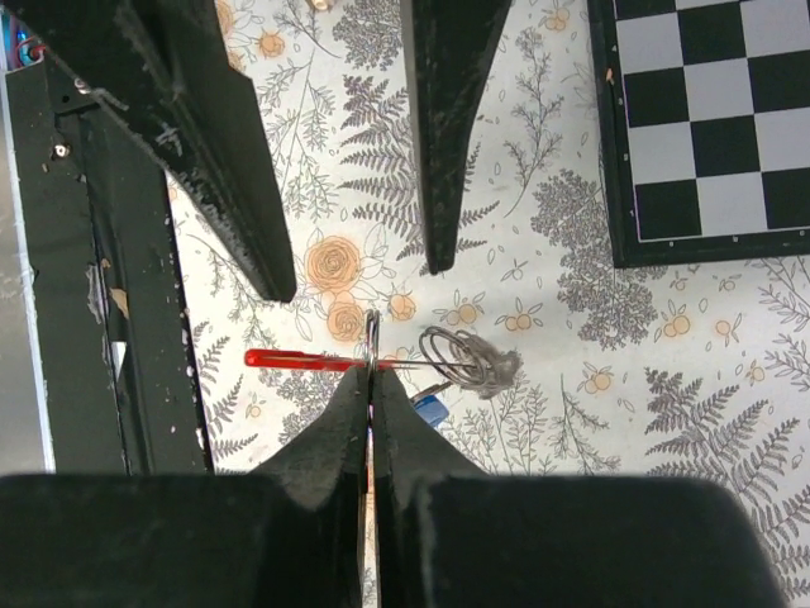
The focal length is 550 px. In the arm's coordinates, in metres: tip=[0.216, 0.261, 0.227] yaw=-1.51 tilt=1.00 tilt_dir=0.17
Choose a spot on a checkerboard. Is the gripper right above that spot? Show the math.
Checkerboard: at (754, 100)
Spot straight below the gripper: (433, 375)
Offset right in the picture: about 0.196 m
Offset up in the picture: about 0.162 m
Picture right, in the arm's axes = (cos(yaw), sin(yaw)) = (cos(-1.51), sin(-1.51)) = (0.061, -0.998)
Picture up, in the arm's axes = (-sin(yaw), cos(yaw)) = (0.998, 0.061)
Move = offset right * picture right + offset up * picture up = 0.196 * (0.061, -0.998) + 0.162 * (0.998, 0.061) = (0.174, -0.186) m
Goal = tip + move = (0.216, 0.261) + (0.174, -0.186) = (0.390, 0.075) m
Length of the move = sqrt(0.174^2 + (-0.186)^2) = 0.255 m
Lined up (within 0.02 m)? 0.255 >= 0.02, so no
